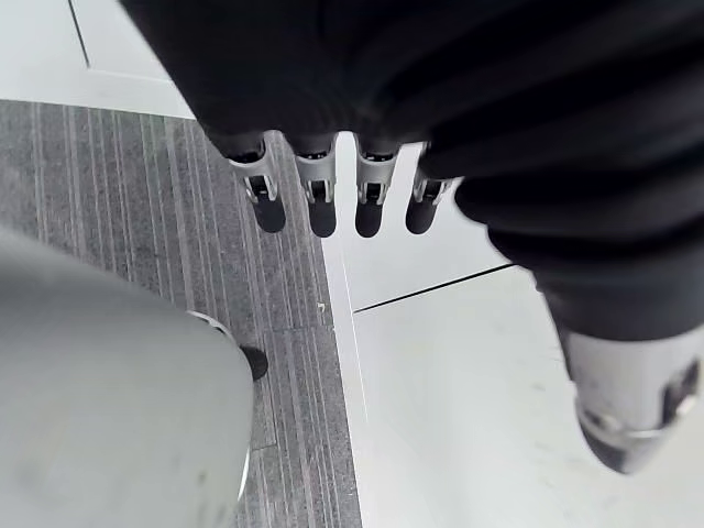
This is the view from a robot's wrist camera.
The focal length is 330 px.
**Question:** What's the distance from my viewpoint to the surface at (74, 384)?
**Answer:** ~13.4 centimeters

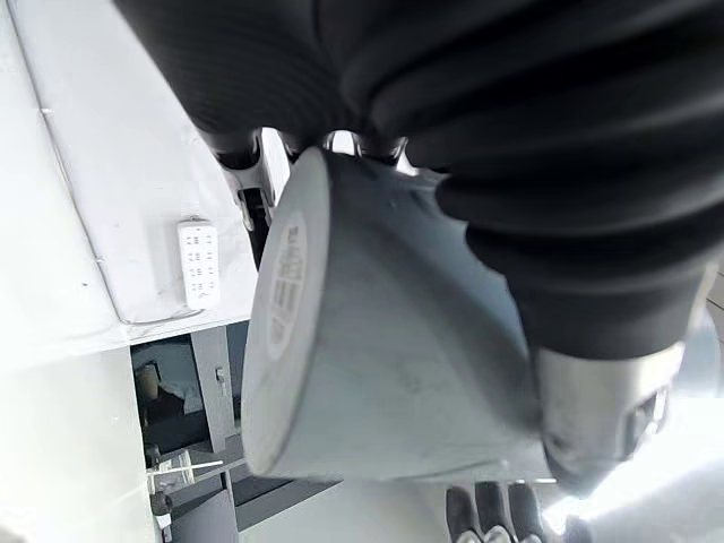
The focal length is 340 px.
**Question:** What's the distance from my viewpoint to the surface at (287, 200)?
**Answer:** ~10.5 centimeters

